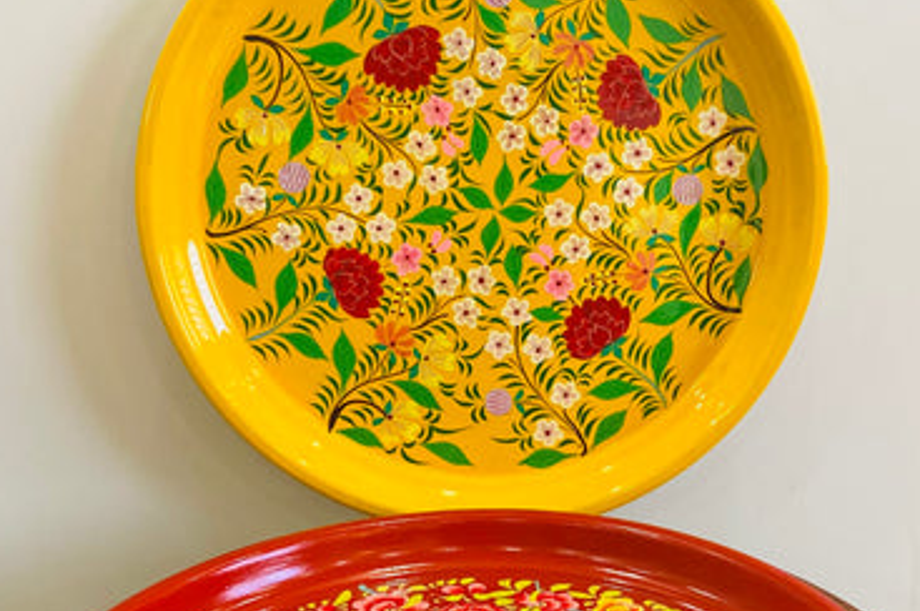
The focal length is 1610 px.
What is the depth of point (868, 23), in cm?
87.7
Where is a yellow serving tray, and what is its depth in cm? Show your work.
Position in the image: (480, 184)
Endpoints: (149, 103), (815, 264)
Size in the image = √((815 − 149)² + (264 − 103)²) = 685 px
Actual size ≈ 37.2 cm
Depth = focal length × actual size ÷ size in the image = 1610 × 37.2 ÷ 685 = 87.4 cm
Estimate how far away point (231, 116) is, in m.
0.854
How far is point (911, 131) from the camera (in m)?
0.898
